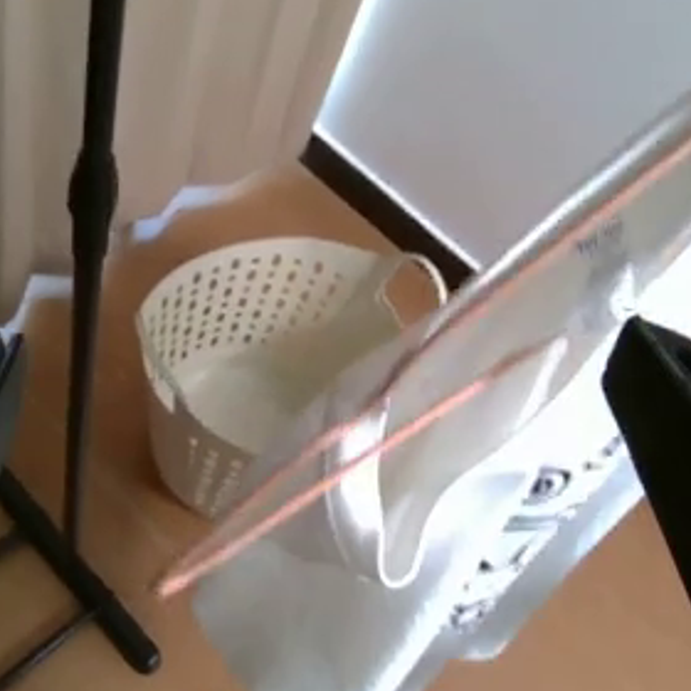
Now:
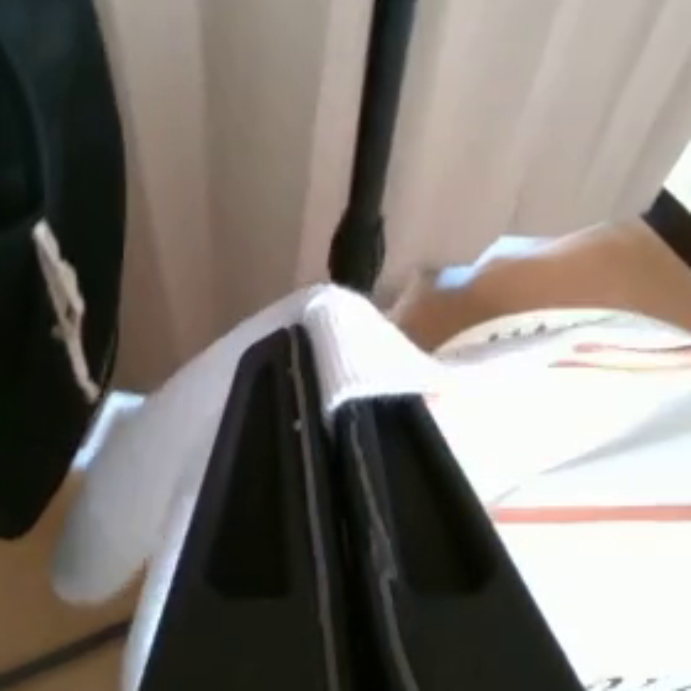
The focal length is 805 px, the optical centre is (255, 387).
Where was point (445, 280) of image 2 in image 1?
[139, 232]
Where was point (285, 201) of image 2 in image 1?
out of view
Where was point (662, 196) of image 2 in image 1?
[312, 139]
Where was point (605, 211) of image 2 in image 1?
[267, 158]
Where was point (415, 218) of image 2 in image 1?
hidden
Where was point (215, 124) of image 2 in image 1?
out of view
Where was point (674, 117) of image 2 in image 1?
[312, 68]
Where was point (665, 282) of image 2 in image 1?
[326, 215]
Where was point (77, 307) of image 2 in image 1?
out of view
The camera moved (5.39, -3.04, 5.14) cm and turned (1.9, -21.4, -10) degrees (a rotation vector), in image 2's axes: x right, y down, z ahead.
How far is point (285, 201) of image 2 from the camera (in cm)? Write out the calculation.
Match in image 1: out of view, so can't triangulate
Depth by eye ≈ 108.6 cm
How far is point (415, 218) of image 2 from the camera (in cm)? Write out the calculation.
Match in image 1: hidden, so can't triangulate
Depth by eye ≈ 126.0 cm
